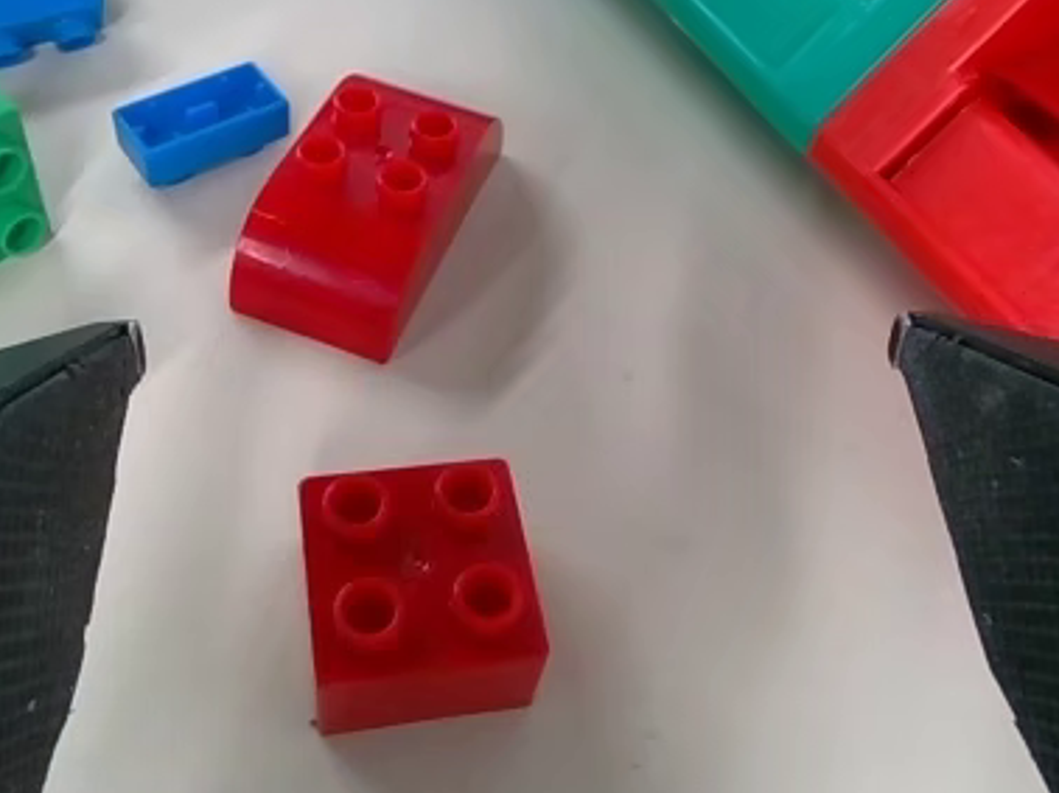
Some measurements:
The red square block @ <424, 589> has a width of 3.0 centimetres.
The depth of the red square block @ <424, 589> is 14.7 centimetres.
